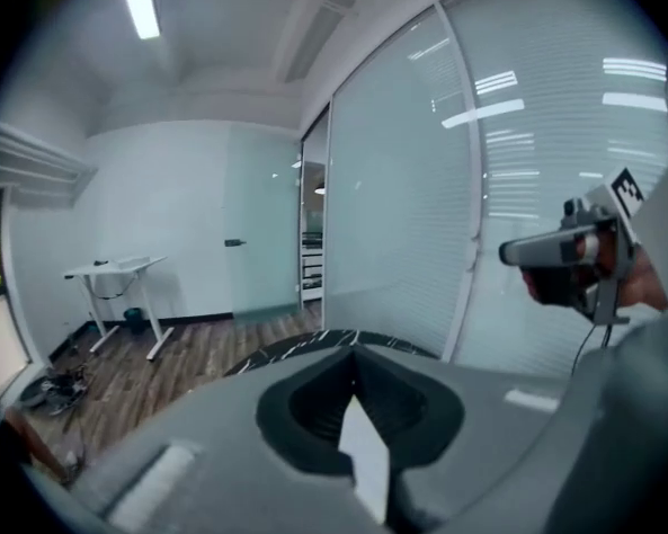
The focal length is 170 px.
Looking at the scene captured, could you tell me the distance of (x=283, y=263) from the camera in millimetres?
2147

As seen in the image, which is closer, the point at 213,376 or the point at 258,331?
the point at 213,376

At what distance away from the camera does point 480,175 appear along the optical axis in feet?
1.244

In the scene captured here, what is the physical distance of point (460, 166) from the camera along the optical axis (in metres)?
0.432

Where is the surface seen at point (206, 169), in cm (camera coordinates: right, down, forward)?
(-145.8, -108.6, 153.1)

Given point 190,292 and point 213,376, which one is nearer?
point 213,376

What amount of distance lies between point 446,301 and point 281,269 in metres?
1.943

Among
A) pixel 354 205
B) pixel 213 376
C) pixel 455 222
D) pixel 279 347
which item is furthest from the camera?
pixel 213 376

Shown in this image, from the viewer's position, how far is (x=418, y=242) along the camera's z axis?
0.636 metres

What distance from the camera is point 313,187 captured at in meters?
2.370

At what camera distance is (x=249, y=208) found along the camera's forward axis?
5.852 feet

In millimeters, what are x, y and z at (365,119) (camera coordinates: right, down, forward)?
(173, -865, 797)

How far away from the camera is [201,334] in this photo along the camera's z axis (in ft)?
5.410

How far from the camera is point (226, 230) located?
5.599 feet

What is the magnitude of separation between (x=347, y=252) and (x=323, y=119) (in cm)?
143.6

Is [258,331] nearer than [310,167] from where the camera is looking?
Yes

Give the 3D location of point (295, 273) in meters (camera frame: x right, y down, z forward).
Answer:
(-0.517, 0.084, 2.275)

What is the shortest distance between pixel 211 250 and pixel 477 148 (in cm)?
234.6

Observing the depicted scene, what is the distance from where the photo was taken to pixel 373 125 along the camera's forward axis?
755mm

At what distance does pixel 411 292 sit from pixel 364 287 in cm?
34.2

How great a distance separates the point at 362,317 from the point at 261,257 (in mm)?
1473

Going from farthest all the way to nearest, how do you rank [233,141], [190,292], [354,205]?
[190,292] → [233,141] → [354,205]

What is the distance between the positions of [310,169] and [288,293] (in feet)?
5.890
